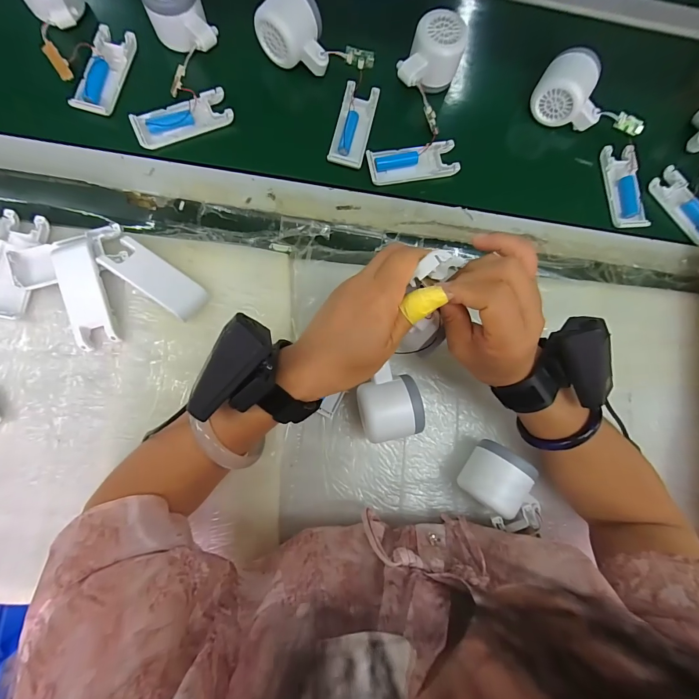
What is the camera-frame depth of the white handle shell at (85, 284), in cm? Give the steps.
Edges: (67, 239), (93, 348)
Physical size parallel to the image plane ≈ 11.0 cm
Apparent size = √((93 − 67)² + (348 − 239)²) = 112 px
Focal length ≈ 350 px
Distance = focal length × physical size / apparent size = 350 × 11.0 / 112 = 34.4 cm
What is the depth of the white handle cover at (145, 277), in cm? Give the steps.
Edges: (102, 253), (192, 315)
Physical size parallel to the image plane ≈ 10.8 cm
Apparent size = √((192 − 102)² + (315 − 253)²) = 109 px
Distance = focal length × physical size / apparent size = 350 × 10.8 / 109 = 34.7 cm
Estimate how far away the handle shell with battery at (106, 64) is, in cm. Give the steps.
Edges: (128, 31), (94, 113)
Physical size parallel to the image plane ≈ 10.0 cm
Apparent size = √((128 − 94)² + (113 − 31)²) = 89 px
Distance = focal length × physical size / apparent size = 350 × 10.0 / 89 = 39.3 cm
